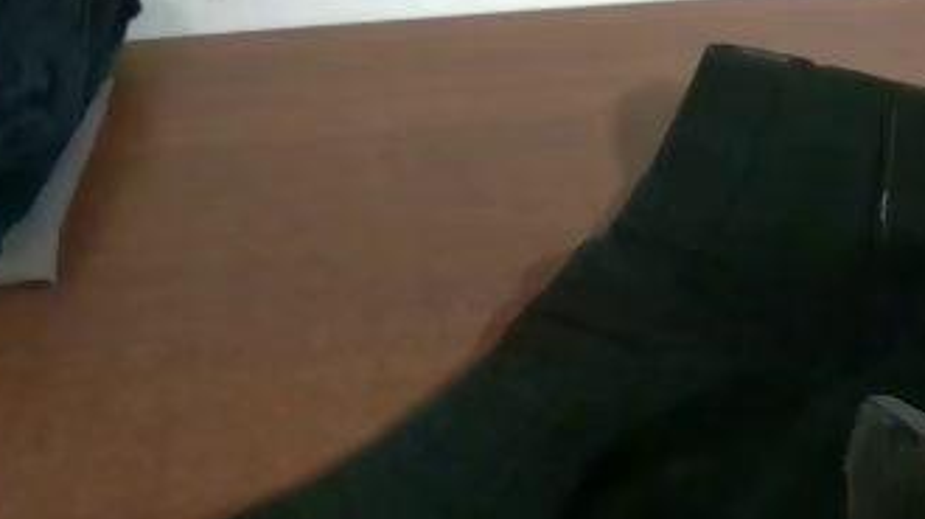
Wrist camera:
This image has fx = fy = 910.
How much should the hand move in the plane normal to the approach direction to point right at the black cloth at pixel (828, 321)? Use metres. You'd move 0.165 metres right and 0.154 metres down.
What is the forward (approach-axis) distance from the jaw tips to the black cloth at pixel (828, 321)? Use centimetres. Something like 21.8 centimetres.
